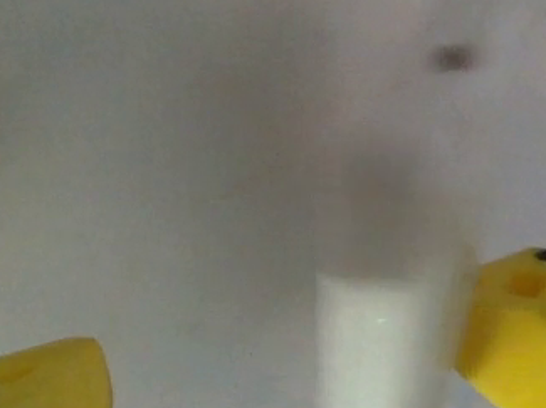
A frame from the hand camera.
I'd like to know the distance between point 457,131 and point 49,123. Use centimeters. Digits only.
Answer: 14.9
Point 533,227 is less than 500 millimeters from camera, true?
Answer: yes
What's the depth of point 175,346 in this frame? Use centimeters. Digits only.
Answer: 16.7
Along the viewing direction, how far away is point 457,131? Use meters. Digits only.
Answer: 0.223
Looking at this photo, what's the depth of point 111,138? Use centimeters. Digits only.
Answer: 12.5
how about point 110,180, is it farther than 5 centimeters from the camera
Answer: yes
